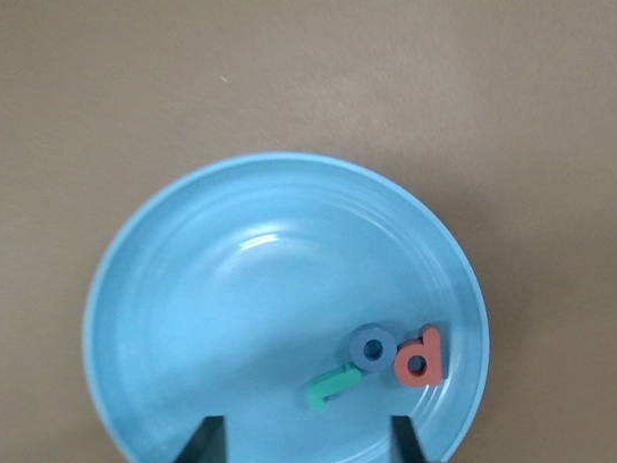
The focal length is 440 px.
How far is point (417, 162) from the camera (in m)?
0.22
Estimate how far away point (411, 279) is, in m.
0.23
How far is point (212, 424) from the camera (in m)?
0.15
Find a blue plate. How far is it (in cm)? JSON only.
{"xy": [195, 253], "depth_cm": 22.4}
